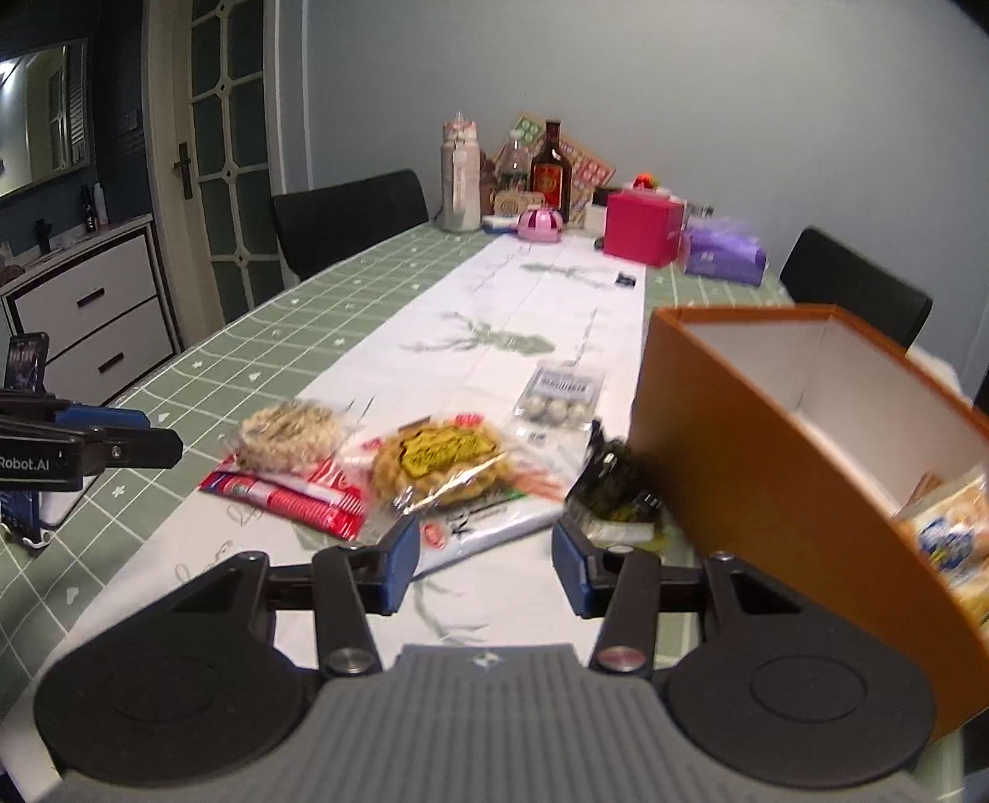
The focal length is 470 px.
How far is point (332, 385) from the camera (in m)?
0.417
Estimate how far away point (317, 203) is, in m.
0.790
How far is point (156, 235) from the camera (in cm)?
148.6
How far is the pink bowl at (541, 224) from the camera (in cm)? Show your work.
True size ≈ 8.6 cm
Opposite edges: (518, 222), (563, 227)
Size in pixels = √((563 - 518)² + (227 - 222)²) = 45 px
Distance = focal length · true size / size in pixels = 470 · 8.6 / 45 = 89.8 cm
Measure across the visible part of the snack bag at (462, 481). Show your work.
True size ≈ 11.9 cm
Opposite edges: (369, 519), (532, 453)
Size in pixels = √((532 - 369)² + (519 - 453)²) = 176 px
